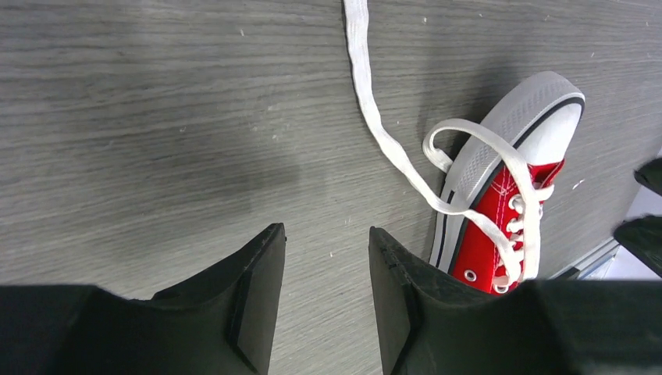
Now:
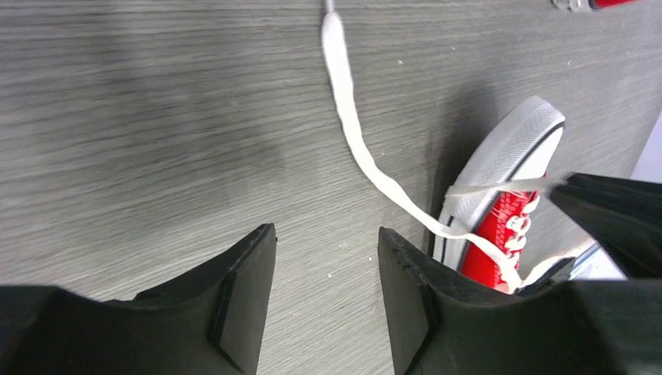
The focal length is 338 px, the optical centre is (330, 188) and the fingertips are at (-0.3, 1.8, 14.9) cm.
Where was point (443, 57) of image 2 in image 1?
[469, 23]
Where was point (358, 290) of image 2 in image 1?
[360, 276]
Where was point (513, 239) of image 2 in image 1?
[516, 222]
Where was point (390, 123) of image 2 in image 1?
[408, 89]
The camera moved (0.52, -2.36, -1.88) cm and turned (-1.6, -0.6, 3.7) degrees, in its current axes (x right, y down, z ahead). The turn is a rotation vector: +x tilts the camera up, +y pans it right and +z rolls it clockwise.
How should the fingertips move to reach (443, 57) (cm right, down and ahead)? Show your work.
Match in image 1: (469, 23)
Lens distortion: small
Corrected for the turn = (469, 23) rotated by (1.6, 0.6, -3.7) degrees = (464, 1)
Disparity in y = 1 - 57 = -56 px
Pixels from centre = 1 - 188 = -187 px
Depth = (focal length · move down - pixels from centre · move ahead) / disparity = (338 · (-2.36) - (-187) · (-1.88)) / (-56) = (-797.68 - 351.56) / (-56) = -1149.24 / (-56) = 20.5 cm
Right of the camera = (x - centre x) · depth / focal length = (443 - 330) · 20.5 / 338 = 6.9 cm
Down from the camera = (y - centre y) · depth / focal length = (57 - 188) · 20.5 / 338 = -7.9 cm
From the fingertips = (right, down, depth) - fingertips = (6.9, -7.9, 20.5) - (-0.3, 1.8, 14.9) = (7.2, -9.7, 5.6) cm
Would the fingertips close on that exact spot? no
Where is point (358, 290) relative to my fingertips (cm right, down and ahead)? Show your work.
Match in image 1: (360, 276)
Lens distortion: small
Corrected for the turn = (360, 276) rotated by (1.6, 0.6, -3.7) degrees = (369, 264)
Disparity in y = 264 - 290 = -26 px
Pixels from centre = 264 - 188 = 76 px
Depth = (focal length · move down - pixels from centre · move ahead) / disparity = (338 · (-2.36) - 76 · (-1.88)) / (-26) = (-797.68 - (-142.88)) / (-26) = -654.8 / (-26) = 25.2 cm
Right of the camera = (x - centre x) · depth / focal length = (358 - 330) · 25.2 / 338 = 2.1 cm
Down from the camera = (y - centre y) · depth / focal length = (290 - 188) · 25.2 / 338 = 7.6 cm
From the fingertips = (right, down, depth) - fingertips = (2.1, 7.6, 25.2) - (-0.3, 1.8, 14.9) = (2.4, 5.8, 10.3) cm
Would the fingertips close on that exact spot? no
